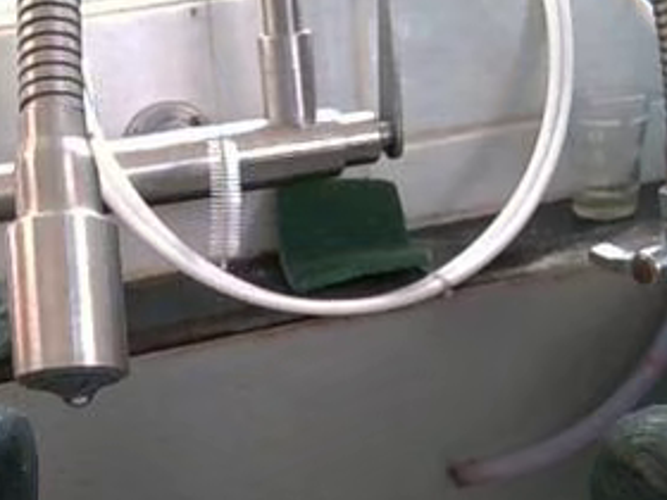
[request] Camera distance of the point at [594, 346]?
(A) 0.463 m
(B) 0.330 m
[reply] (A) 0.463 m
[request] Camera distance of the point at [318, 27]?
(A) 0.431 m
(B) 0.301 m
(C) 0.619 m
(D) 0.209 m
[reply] (A) 0.431 m
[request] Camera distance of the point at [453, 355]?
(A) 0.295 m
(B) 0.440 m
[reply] (B) 0.440 m
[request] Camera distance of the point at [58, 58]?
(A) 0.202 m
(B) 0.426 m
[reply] (A) 0.202 m
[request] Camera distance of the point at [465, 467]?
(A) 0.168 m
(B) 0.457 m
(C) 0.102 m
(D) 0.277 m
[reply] (B) 0.457 m
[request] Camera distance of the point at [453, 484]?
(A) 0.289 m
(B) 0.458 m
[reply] (B) 0.458 m
